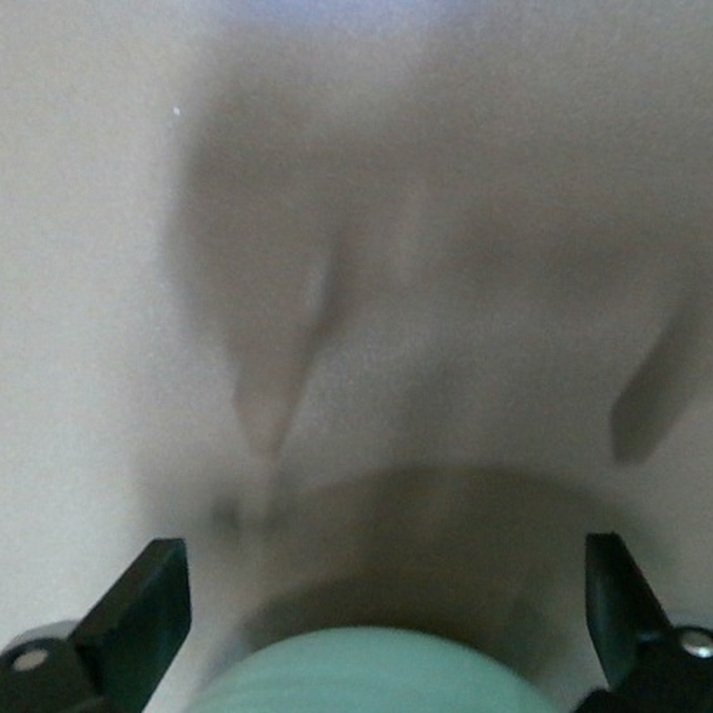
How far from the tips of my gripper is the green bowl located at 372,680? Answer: 30 millimetres
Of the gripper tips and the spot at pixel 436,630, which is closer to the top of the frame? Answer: the gripper tips
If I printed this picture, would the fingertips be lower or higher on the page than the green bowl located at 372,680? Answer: higher
